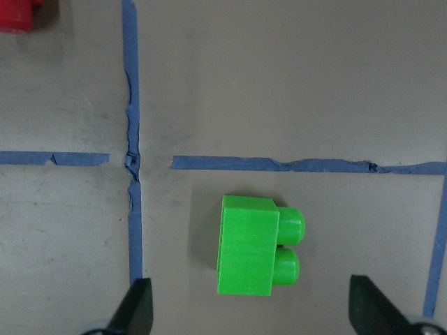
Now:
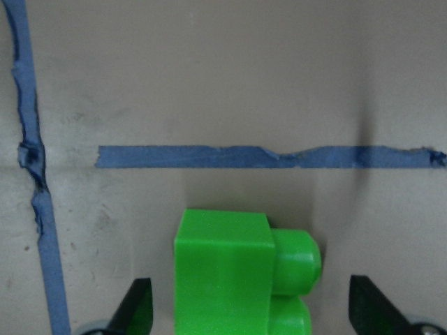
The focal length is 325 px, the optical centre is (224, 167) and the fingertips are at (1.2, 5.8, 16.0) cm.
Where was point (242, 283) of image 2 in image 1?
[260, 234]
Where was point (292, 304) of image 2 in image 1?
[288, 253]
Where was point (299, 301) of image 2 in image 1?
[292, 252]
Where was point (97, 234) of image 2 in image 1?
[167, 210]
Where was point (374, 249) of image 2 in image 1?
[337, 222]
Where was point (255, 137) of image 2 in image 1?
[267, 153]
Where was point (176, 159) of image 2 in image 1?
[219, 164]
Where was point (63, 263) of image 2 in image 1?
[143, 230]
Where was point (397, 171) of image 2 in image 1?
[349, 174]
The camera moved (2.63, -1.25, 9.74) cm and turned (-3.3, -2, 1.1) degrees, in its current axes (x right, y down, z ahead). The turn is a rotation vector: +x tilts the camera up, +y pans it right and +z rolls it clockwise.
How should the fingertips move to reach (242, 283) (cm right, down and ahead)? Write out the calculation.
In image 1: (260, 234)
Lens distortion: small
Corrected for the turn = (260, 234) rotated by (3.3, 2, -1.1) degrees = (272, 214)
Parallax in y = 214 - 283 = -69 px
Pixels from centre = 214 - 167 = 47 px
Depth = (focal length * move down - pixels from centre * move ahead) / parallax = (325 * (-1.25) - 47 * 9.74) / (-69) = (-406.25 - 457.78) / (-69) = -864.03 / (-69) = 12.5 cm
Right of the camera = (x - centre x) * depth / focal length = (242 - 224) * 12.5 / 325 = 0.7 cm
Down from the camera = (y - centre y) * depth / focal length = (283 - 167) * 12.5 / 325 = 4.5 cm
Offset = (right, down, depth) - fingertips = (0.7, 4.5, 12.5) - (1.2, 5.8, 16.0) = (-0.5, -1.3, -3.5) cm
Between the fingers? maybe
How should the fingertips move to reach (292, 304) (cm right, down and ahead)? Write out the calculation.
In image 1: (288, 253)
Lens distortion: small
Corrected for the turn = (288, 253) rotated by (3.3, 2, -1.1) degrees = (300, 232)
Parallax in y = 232 - 304 = -72 px
Pixels from centre = 232 - 167 = 65 px
Depth = (focal length * move down - pixels from centre * move ahead) / parallax = (325 * (-1.25) - 65 * 9.74) / (-72) = (-406.25 - 633.1) / (-72) = -1039.35 / (-72) = 14.4 cm
Right of the camera = (x - centre x) * depth / focal length = (292 - 224) * 14.4 / 325 = 3.0 cm
Down from the camera = (y - centre y) * depth / focal length = (304 - 167) * 14.4 / 325 = 6.1 cm
Offset = (right, down, depth) - fingertips = (3.0, 6.1, 14.4) - (1.2, 5.8, 16.0) = (1.8, 0.3, -1.6) cm
Between the fingers? yes
